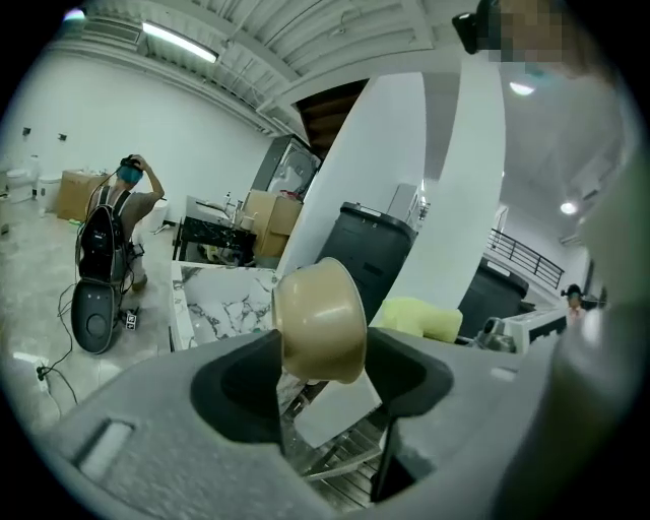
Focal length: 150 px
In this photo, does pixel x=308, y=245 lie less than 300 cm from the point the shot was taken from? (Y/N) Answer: Y.
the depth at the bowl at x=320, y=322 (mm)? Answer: Maybe 87 mm.
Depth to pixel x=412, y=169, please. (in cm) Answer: Roughly 220.8 cm.
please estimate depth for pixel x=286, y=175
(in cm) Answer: Maybe 173.9 cm.
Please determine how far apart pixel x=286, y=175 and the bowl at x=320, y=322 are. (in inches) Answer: It comes to 79.2 in.
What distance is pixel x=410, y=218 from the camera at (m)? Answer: Close to 2.226 m.
